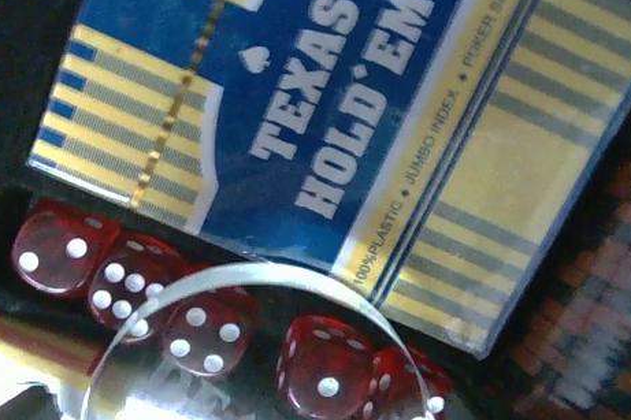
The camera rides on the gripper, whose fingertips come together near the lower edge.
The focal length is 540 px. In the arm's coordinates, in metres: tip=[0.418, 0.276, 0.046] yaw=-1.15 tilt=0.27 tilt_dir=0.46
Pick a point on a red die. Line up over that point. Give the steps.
Red die: pixel (323, 367)
Spot straight below the gripper: (253, 404)
Offset right in the image ≈ 0.013 m
Offset up in the image ≈ 0.006 m
Image right, in the arm's axes = (cos(yaw), sin(yaw)) = (cos(-1.15), sin(-1.15)) = (0.408, -0.913)
Image up, in the arm's axes = (-sin(yaw), cos(yaw)) = (0.913, 0.408)
Move = offset right * image right + offset up * image up = 0.013 * (0.408, -0.913) + 0.006 * (0.913, 0.408) = (0.011, -0.009) m
New position = tip + move = (0.418, 0.276) + (0.011, -0.009) = (0.429, 0.267) m
Distance to move = sqrt(0.011^2 + (-0.009)^2) = 0.014 m
Lined up already (within 0.02 m)? 0.014 < 0.02, so yes
